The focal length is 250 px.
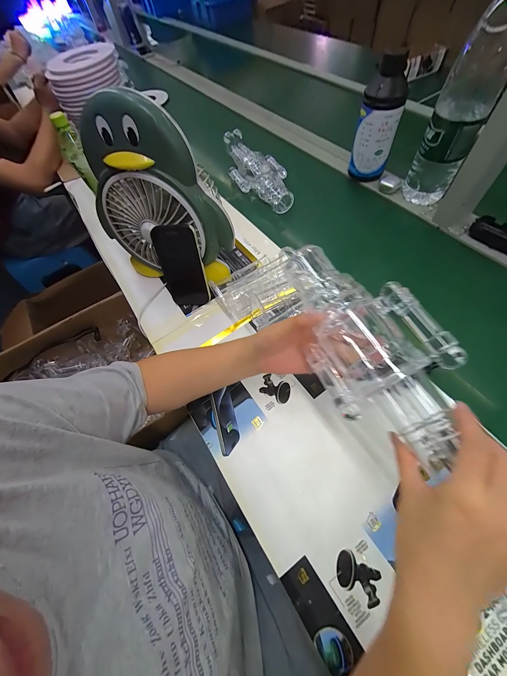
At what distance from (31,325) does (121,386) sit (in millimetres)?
1095

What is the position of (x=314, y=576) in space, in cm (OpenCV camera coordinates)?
(7.3, 28.5, 30.5)

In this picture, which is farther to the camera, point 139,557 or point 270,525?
point 270,525

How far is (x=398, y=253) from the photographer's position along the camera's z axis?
0.686 metres

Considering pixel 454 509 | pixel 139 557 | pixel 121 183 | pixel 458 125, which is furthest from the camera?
pixel 458 125

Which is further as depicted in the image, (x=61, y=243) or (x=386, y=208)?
(x=61, y=243)

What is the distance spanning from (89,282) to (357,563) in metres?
1.285

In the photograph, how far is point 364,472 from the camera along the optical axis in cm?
34.1

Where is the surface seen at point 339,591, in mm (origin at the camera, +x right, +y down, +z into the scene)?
(100, 296, 297)

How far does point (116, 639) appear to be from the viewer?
0.643 ft

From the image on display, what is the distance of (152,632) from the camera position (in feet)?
0.681

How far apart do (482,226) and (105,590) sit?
800 millimetres

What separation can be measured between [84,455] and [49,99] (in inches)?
45.44

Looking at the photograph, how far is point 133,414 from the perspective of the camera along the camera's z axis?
357mm

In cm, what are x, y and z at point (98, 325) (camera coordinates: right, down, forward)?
(-46.1, -3.7, 75.9)

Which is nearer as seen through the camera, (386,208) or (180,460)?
(180,460)

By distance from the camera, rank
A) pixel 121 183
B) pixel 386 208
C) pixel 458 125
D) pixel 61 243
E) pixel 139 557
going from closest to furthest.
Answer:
pixel 139 557, pixel 121 183, pixel 458 125, pixel 386 208, pixel 61 243

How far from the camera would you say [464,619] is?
0.578 feet

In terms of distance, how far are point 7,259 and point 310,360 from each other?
137.9 cm

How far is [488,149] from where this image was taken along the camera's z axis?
1.382 ft

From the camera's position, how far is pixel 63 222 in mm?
1038

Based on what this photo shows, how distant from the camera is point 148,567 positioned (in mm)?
242

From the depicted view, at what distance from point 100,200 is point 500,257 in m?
0.757
